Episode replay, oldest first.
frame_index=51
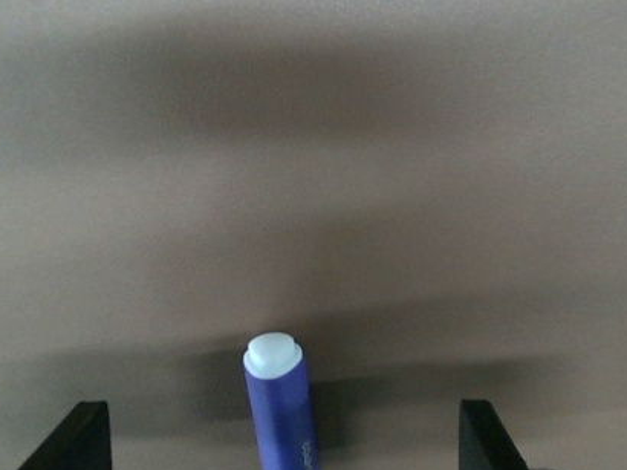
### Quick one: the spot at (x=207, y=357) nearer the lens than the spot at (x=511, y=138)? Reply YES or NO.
NO

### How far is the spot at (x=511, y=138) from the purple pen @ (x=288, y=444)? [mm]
That's roughly 95 mm.

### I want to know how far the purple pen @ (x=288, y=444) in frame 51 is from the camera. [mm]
That's 158 mm.

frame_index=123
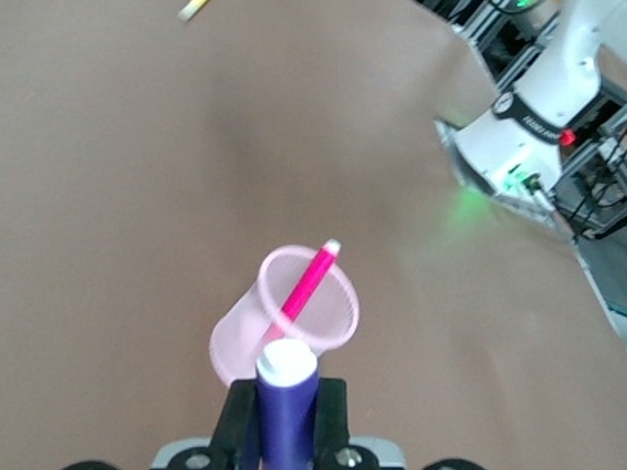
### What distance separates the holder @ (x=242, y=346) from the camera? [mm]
Estimated at 480 mm.

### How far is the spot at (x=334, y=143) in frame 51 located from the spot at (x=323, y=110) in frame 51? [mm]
Approximately 8 mm.

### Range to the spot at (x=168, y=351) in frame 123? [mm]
The spot at (x=168, y=351) in frame 123 sits about 486 mm away.

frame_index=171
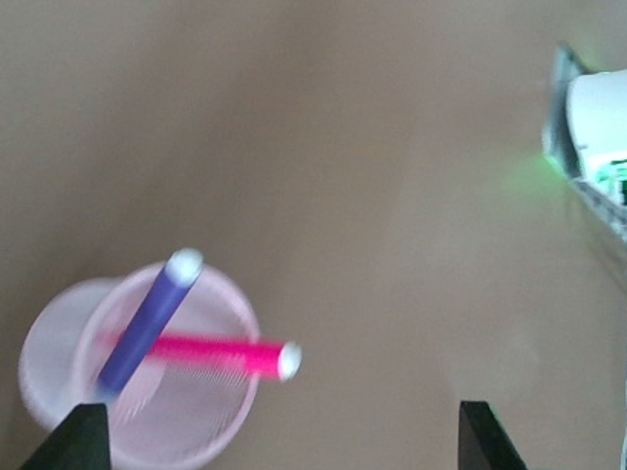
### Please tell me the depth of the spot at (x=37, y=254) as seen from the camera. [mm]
Approximately 330 mm.

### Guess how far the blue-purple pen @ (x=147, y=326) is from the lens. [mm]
Around 240 mm.

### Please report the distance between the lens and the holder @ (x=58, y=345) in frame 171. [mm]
I'd estimate 313 mm.

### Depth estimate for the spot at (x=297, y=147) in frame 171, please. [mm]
Somewhere near 461 mm.

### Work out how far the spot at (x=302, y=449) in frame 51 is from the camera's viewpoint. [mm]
Its depth is about 160 mm.

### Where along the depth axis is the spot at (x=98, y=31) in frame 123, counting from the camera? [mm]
I'd say 708 mm.

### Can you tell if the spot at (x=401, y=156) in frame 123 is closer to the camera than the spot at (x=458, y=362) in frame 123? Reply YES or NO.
NO

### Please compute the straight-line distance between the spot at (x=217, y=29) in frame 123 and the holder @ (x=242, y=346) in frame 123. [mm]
Best guess: 568 mm.

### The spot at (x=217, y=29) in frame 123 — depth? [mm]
Close to 876 mm.

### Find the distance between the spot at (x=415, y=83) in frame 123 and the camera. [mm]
Roughly 1182 mm.

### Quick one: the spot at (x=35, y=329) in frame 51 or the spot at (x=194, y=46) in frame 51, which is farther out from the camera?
The spot at (x=35, y=329) in frame 51, by depth.

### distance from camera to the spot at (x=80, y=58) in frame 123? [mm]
The depth is 656 mm.

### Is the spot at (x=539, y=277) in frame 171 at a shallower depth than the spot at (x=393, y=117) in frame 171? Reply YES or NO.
NO

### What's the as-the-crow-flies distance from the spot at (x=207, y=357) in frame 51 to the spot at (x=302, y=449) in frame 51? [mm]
Straight line: 35 mm.

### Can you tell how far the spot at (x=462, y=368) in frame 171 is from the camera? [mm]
557 mm, roughly.

